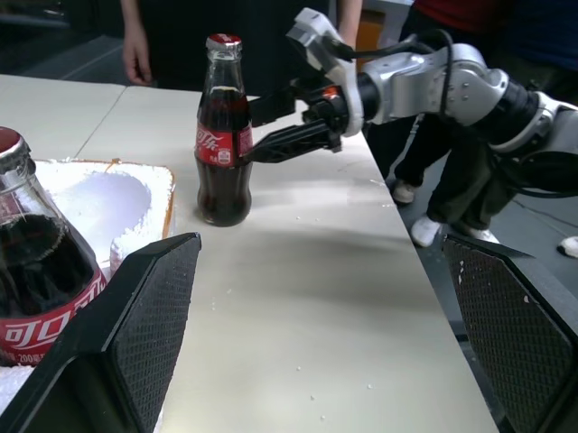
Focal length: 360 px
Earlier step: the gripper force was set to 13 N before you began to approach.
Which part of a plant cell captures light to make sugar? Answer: The chloroplast
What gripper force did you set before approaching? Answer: The gripper force was set to 13 N.
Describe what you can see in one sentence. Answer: A robot arm reaches its gripper towards a glass bottle of cola on a pale table, with another bottle in the left foreground and people standing nearby.
How far is the spot at (525, 361) from where the picture was taken? A rough figure will do. Answer: 68 millimeters.
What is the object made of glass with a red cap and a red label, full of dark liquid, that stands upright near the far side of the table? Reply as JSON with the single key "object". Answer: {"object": "cola bottle"}
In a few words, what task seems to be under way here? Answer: Robot arm grasping a bottle
